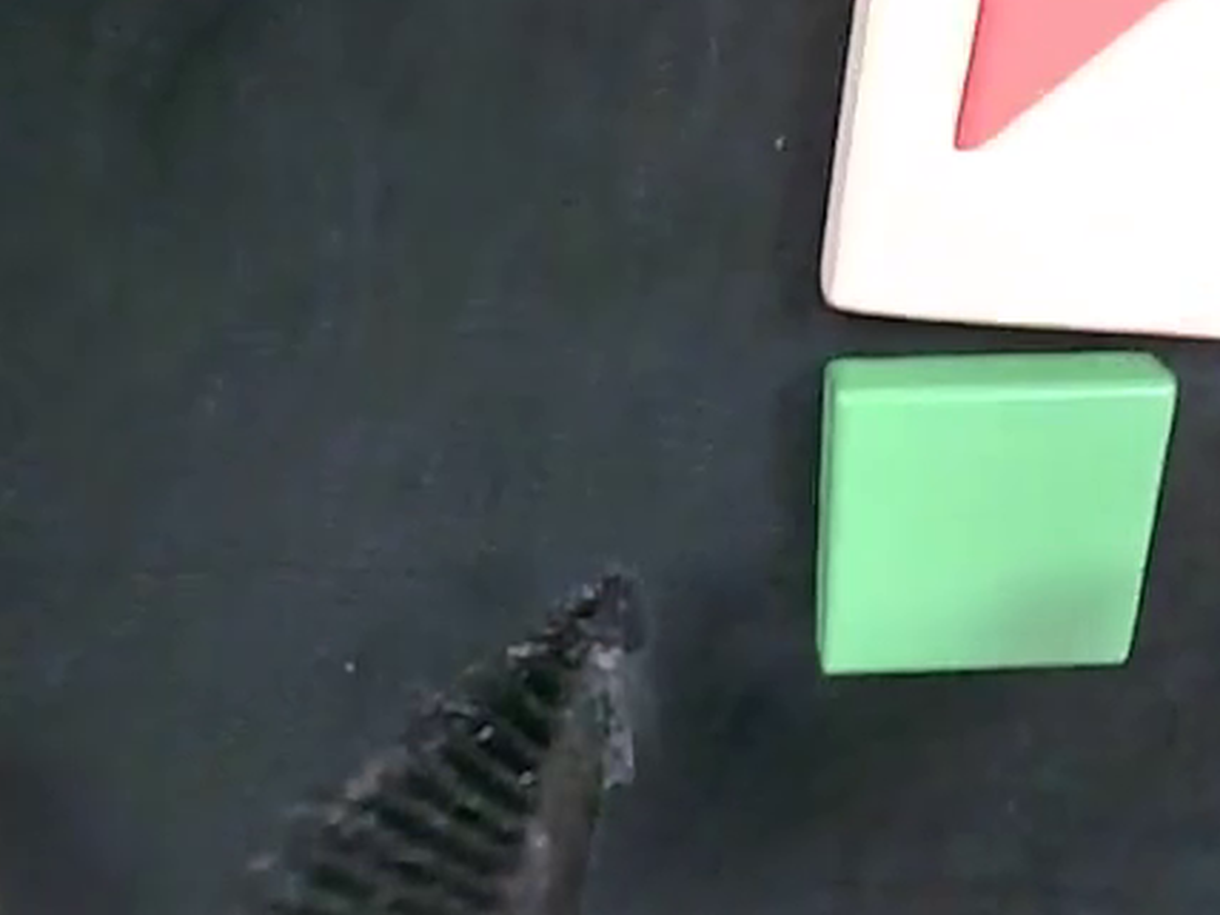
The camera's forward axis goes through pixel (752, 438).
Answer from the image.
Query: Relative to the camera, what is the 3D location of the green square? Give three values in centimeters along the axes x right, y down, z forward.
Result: 2.7, 0.8, 14.3
